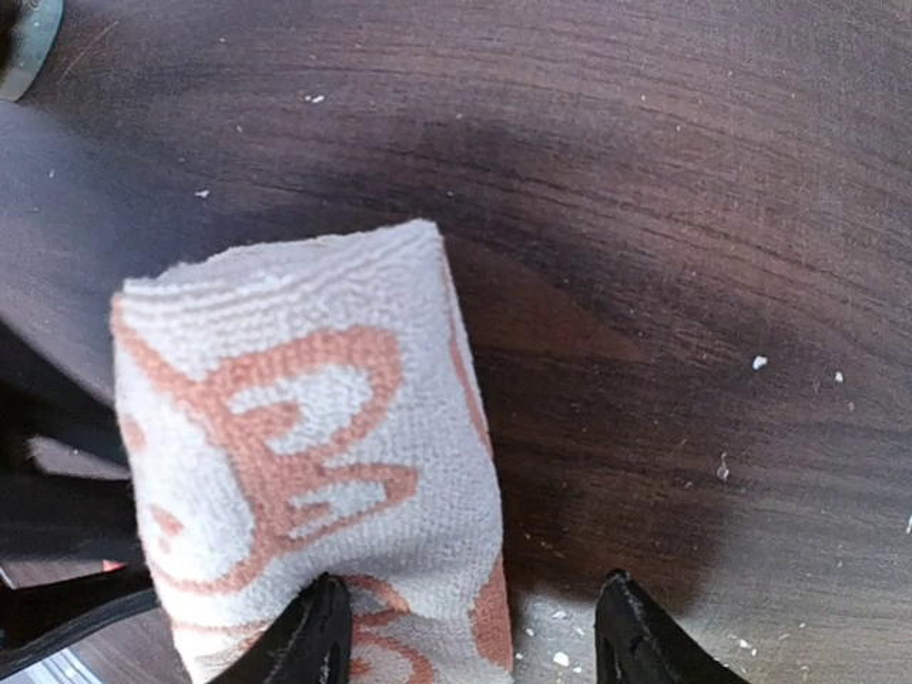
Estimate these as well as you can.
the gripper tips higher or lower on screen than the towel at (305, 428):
Lower
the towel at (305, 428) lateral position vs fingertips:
Left by 2 centimeters
